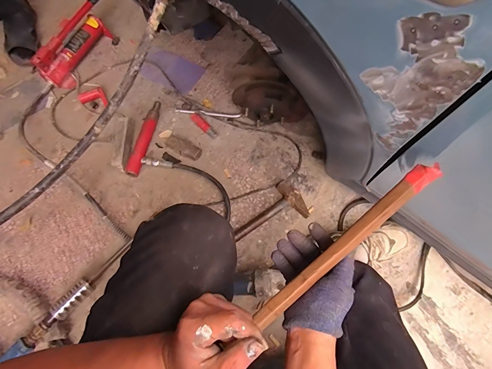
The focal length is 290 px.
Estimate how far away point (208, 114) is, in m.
0.978
